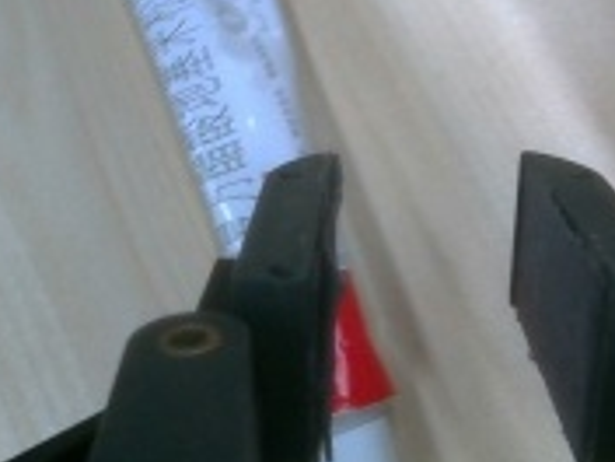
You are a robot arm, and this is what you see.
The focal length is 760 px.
range to the spot at (365, 246) - 15 cm
range to the tube seen at (221, 78) - 13 cm
range to the spot at (574, 355) - 7 cm
